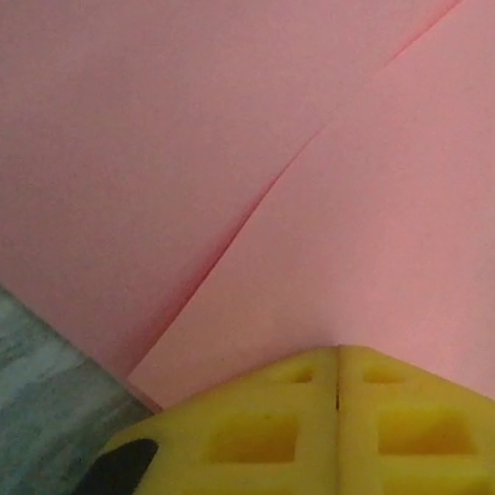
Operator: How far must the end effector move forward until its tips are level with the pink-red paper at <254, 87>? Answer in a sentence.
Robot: The forward offset of the pink-red paper at <254, 87> from the gripper's fingertips along the gripper's axis is 0.2 inches.
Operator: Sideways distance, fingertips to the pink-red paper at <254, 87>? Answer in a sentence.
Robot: Laterally, the pink-red paper at <254, 87> lies away from the gripper tips by 0.4 inches left.
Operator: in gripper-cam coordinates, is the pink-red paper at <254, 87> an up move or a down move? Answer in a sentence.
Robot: In image space, the end effector points at the pink-red paper at <254, 87> after moving up.
